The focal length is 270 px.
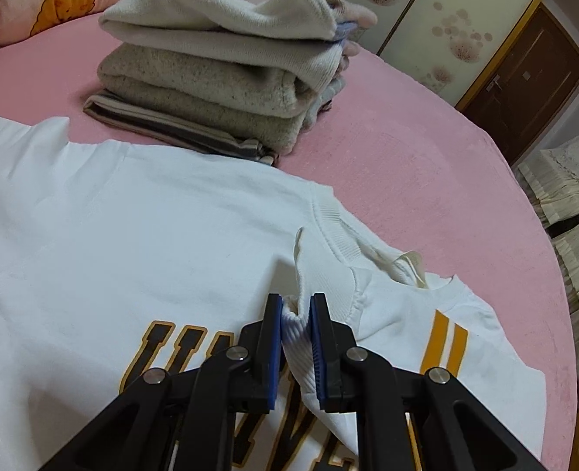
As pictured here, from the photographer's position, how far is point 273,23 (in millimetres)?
145

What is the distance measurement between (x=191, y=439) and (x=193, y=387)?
0.02m

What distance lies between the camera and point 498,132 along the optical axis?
1990mm

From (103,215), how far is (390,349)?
0.22m

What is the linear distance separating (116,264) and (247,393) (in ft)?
0.41

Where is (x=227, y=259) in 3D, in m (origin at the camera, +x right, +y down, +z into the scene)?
(-0.039, 0.016, 0.170)

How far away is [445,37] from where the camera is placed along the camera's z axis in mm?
1261

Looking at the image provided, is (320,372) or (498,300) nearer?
(320,372)

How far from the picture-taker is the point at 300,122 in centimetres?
23.1

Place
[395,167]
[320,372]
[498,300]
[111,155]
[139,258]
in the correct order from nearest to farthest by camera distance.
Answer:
[320,372] → [139,258] → [111,155] → [498,300] → [395,167]

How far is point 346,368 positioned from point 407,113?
67.0 cm

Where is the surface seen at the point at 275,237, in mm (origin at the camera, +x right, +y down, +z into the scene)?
(-10, 1, 189)

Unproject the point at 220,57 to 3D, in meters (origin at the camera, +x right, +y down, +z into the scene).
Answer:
(-0.054, -0.139, 0.172)

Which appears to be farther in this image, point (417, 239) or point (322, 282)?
point (417, 239)

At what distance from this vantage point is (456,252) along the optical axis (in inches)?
11.49

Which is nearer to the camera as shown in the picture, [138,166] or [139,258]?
[139,258]

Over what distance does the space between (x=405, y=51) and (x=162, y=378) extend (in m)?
2.13

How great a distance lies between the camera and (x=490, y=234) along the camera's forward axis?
1.198 ft

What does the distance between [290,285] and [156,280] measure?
85 millimetres

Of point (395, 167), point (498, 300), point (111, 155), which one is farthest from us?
point (395, 167)

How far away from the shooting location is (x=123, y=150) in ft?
0.61

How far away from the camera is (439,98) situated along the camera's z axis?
42.08 inches

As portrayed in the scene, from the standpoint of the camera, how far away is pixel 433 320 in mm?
184
